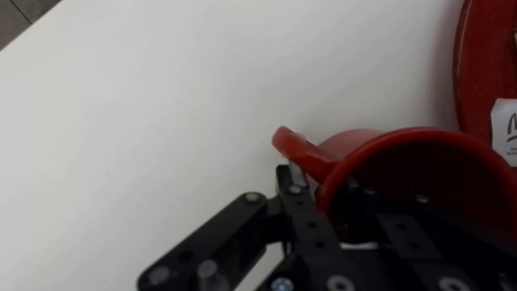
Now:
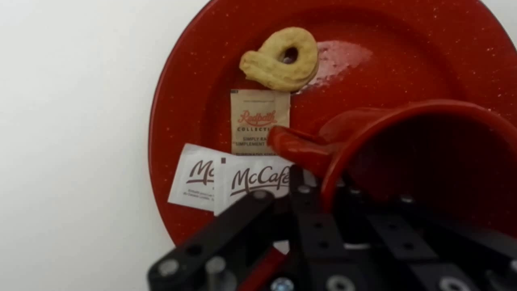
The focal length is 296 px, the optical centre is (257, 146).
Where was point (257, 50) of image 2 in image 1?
out of view
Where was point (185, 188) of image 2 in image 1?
[508, 148]
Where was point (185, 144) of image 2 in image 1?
[496, 101]
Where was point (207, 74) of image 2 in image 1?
[503, 16]
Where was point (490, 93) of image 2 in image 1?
out of view
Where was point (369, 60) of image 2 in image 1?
out of view
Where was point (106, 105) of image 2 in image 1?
[381, 85]
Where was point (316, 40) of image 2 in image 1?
out of view
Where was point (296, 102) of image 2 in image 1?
out of view
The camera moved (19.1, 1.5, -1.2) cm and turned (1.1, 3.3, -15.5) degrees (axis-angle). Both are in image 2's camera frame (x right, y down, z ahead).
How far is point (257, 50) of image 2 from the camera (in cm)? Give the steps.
In image 1: out of view, so can't triangulate
Depth ≈ 20.9 cm
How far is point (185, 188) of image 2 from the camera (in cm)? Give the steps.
In image 1: (508, 148)
Lens distortion: small
Without the rotation = (508, 148) rotated by (-1.1, -3.3, 15.5) degrees = (471, 215)
Shift in x = 471 − 185 = 286 px
Pixels from centre = 471 − 257 = 214 px
Depth = (focal length × move right − pixels from centre × move ahead) / shift = (296 × 19.1 − 214 × (-1.2)) / 286 = (5653.6 − (-256.8)) / 286 = 5910.4 / 286 = 20.7 cm
